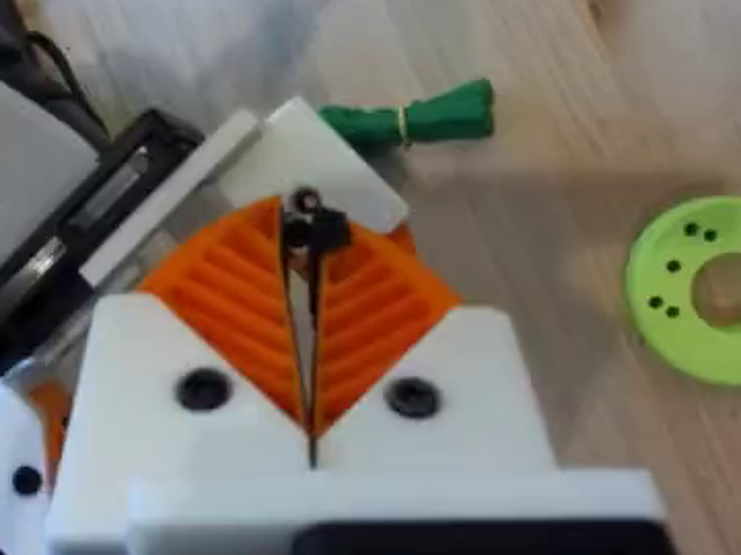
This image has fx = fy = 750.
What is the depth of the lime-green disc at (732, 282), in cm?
34.9
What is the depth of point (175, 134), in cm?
23.4
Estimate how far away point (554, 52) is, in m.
0.380
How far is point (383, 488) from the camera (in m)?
0.109
